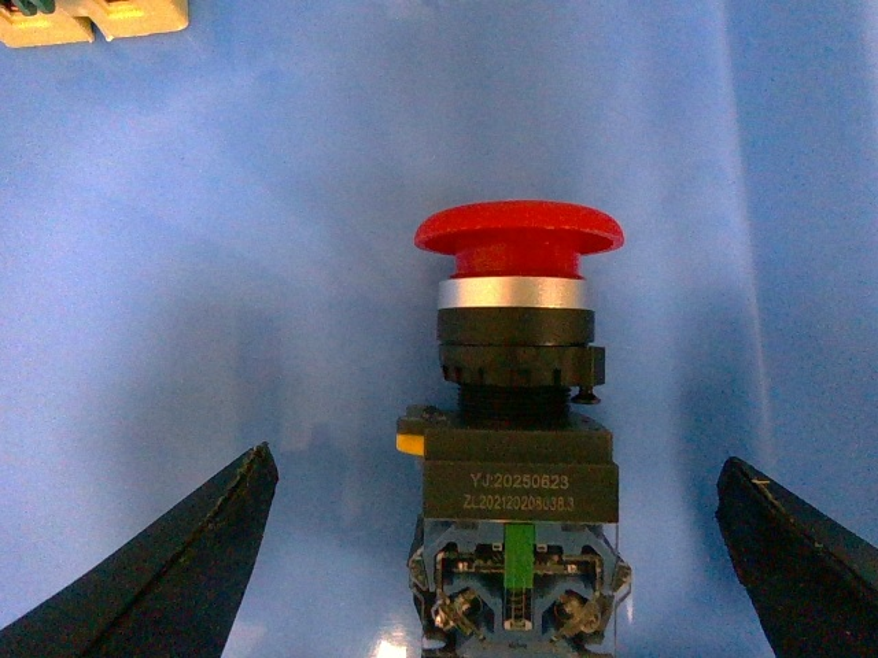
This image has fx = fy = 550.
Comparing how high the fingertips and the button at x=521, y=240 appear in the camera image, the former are lower.
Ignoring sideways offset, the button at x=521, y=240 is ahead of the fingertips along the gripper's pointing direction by 0.9 cm.
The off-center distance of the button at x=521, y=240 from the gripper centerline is 0.5 cm to the right.
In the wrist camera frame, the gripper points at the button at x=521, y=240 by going up.
